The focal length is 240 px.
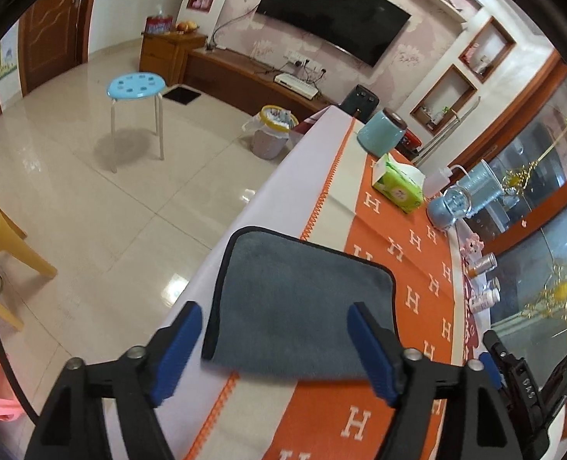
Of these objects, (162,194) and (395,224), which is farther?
(162,194)

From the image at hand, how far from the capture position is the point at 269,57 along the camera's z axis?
1.707 metres

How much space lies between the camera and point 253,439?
0.186 metres

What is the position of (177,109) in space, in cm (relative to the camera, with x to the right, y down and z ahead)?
(-79.7, -94.3, 153.6)

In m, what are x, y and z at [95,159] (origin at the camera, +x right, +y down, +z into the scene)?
(-1.110, -0.446, 1.051)

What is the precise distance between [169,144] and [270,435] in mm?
1559

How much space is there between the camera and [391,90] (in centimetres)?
158.0

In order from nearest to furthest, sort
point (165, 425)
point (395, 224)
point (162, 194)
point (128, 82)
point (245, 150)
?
point (165, 425) < point (395, 224) < point (128, 82) < point (162, 194) < point (245, 150)

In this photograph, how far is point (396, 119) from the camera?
0.568 meters

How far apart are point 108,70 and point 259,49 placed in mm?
1542

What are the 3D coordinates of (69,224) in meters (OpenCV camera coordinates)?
(-1.054, -0.045, 0.823)

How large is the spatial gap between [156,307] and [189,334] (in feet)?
3.145

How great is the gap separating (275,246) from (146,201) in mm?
1041

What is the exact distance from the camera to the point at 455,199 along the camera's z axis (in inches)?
21.62

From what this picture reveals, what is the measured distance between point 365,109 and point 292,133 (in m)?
1.014

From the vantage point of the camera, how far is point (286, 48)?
1606mm

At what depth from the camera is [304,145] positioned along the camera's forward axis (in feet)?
1.671

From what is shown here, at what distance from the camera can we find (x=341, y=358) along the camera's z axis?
0.263m

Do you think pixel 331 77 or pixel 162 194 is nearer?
pixel 162 194

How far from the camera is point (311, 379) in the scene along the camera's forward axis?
245 mm

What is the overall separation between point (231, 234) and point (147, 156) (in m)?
1.255

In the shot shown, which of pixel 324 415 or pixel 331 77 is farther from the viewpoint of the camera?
pixel 331 77

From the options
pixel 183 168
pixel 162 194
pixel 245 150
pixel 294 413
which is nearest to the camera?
pixel 294 413
